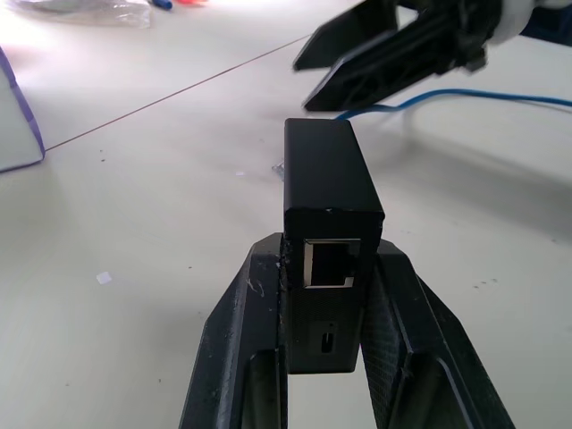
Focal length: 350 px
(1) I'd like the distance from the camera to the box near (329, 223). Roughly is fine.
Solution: 3 inches
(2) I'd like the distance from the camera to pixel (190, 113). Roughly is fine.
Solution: 10 inches
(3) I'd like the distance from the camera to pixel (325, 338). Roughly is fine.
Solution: 3 inches
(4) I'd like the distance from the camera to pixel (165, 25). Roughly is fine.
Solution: 15 inches
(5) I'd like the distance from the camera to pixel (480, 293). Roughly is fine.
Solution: 6 inches
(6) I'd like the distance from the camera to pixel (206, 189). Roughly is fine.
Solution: 7 inches
